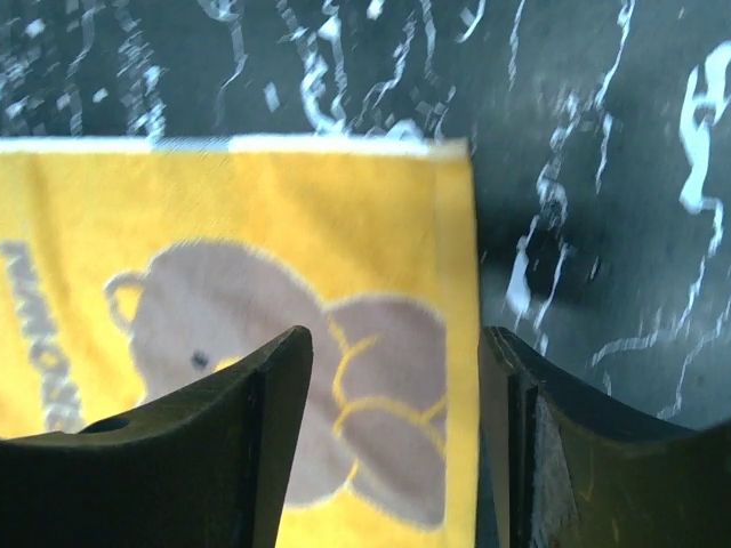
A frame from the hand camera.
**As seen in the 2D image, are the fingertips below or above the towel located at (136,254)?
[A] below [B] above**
[A]

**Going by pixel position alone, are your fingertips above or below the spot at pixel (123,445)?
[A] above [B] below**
[A]

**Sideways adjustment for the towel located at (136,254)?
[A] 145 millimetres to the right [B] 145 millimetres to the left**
[B]

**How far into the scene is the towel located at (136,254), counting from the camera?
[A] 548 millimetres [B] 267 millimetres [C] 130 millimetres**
[B]

